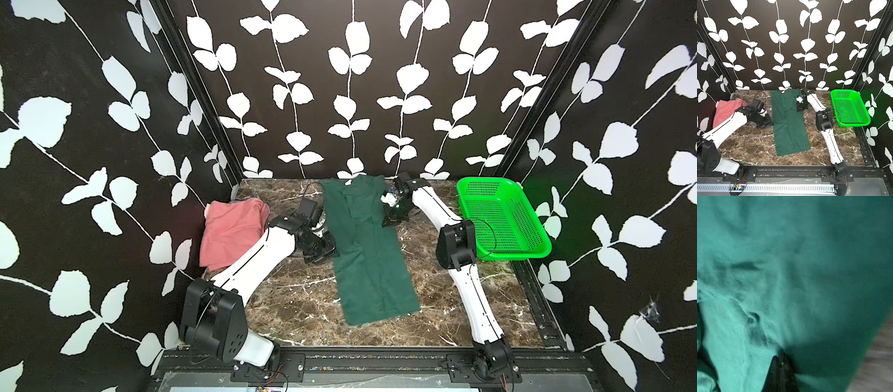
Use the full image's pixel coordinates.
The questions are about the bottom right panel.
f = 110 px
true distance the green cloth at pixel (776,264) to pixel (732,234)	1.5 inches
range to the green cloth at pixel (776,264)	2.8 inches
pixel (871,335)–pixel (771,205) distance	3.6 inches
pixel (871,335) depth estimate	2.8 inches
